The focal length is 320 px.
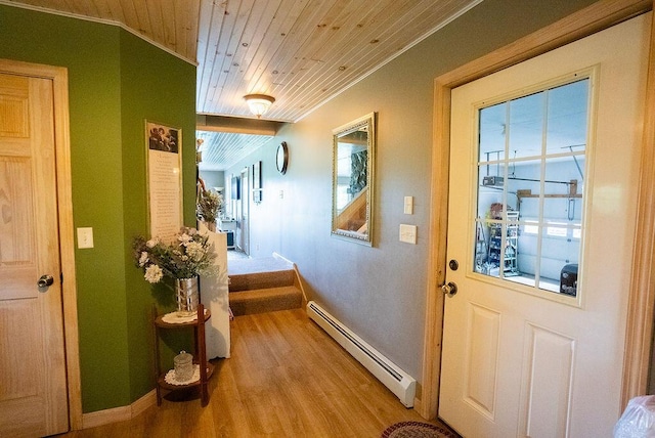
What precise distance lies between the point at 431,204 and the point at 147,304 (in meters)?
1.89

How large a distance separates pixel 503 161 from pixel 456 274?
667 mm

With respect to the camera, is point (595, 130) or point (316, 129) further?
point (316, 129)

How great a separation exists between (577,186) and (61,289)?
256 cm

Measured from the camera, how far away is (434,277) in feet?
6.19

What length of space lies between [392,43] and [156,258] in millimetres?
1990

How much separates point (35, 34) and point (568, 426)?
308cm

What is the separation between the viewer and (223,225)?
8.88 metres

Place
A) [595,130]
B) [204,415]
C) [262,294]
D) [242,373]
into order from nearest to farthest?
[595,130] < [204,415] < [242,373] < [262,294]

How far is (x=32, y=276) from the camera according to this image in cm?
170

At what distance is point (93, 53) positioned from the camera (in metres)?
1.73

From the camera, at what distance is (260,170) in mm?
5695

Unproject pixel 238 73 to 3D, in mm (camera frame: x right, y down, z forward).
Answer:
(-703, -1158, 2521)

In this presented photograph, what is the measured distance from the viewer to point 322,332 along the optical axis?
329 cm

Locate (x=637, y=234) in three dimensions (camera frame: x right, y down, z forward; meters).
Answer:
(1.03, 0.05, 1.06)

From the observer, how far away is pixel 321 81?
274 cm

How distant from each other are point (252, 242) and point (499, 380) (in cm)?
560

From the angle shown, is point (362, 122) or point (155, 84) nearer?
point (155, 84)

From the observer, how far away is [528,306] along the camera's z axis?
57.1 inches

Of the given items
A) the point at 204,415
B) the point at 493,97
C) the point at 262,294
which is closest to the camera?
the point at 493,97

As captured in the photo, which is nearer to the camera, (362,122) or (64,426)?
(64,426)

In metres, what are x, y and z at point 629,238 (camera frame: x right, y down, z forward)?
(1.06, 0.07, 1.11)

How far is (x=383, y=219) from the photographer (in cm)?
238
